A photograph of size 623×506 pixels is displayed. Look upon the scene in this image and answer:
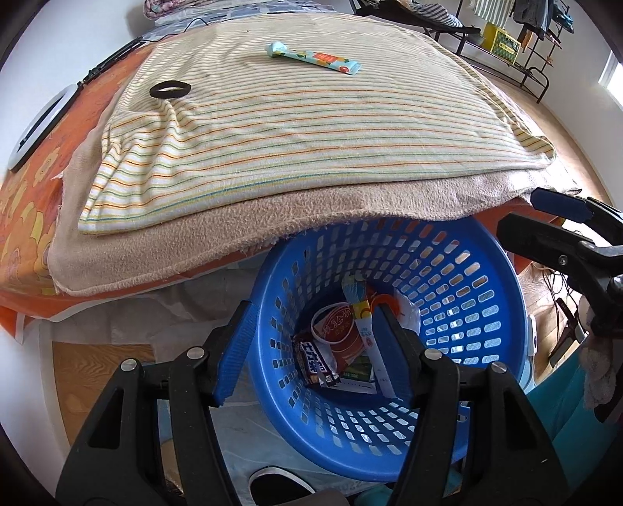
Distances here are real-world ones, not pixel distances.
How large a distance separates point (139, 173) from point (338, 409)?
0.343 metres

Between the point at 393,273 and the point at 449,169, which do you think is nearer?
the point at 449,169

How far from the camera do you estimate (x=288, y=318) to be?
0.847ft

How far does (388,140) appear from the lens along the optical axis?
0.491 ft

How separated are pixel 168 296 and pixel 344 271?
0.331 meters

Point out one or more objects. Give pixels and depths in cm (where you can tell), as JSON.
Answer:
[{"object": "dark chocolate wrapper", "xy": [314, 362], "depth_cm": 28.9}, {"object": "blue slotted basket", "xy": [467, 273], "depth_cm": 22.7}, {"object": "red packet", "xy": [339, 331], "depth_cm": 33.6}, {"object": "long stick packet", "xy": [366, 323]}, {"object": "teal snack wrapper", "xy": [314, 58], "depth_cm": 18.8}]

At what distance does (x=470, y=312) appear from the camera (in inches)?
9.05

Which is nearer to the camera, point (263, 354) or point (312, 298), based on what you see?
point (263, 354)

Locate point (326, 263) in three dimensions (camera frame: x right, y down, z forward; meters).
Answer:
(0.016, 0.021, 0.278)

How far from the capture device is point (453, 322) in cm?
25.9

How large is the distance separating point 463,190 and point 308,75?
0.541ft

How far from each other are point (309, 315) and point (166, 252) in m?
0.270

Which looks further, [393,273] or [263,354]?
[393,273]

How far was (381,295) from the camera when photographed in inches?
13.90

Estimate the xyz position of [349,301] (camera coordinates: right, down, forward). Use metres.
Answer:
(0.054, 0.080, 0.335)

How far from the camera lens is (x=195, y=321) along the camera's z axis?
0.377 meters

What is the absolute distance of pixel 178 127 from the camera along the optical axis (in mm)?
145

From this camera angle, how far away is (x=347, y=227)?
231 mm
